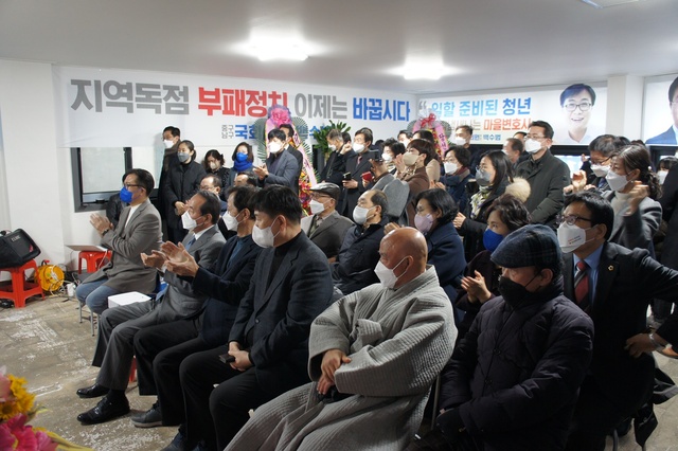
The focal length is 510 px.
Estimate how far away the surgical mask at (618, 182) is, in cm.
262.0
